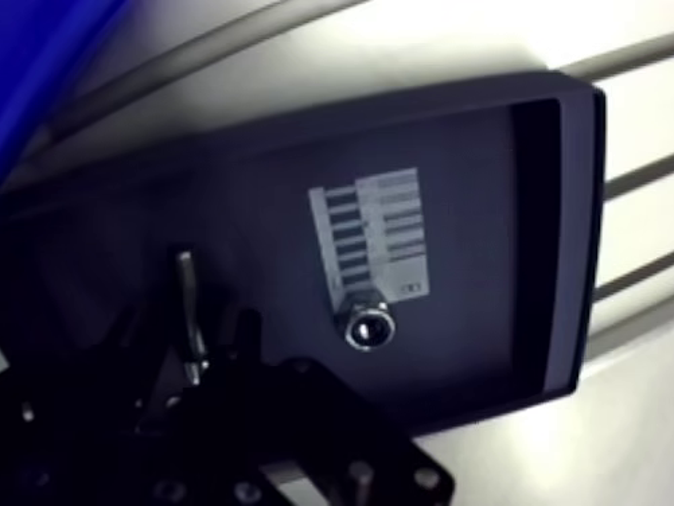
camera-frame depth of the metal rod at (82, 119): 6.3in
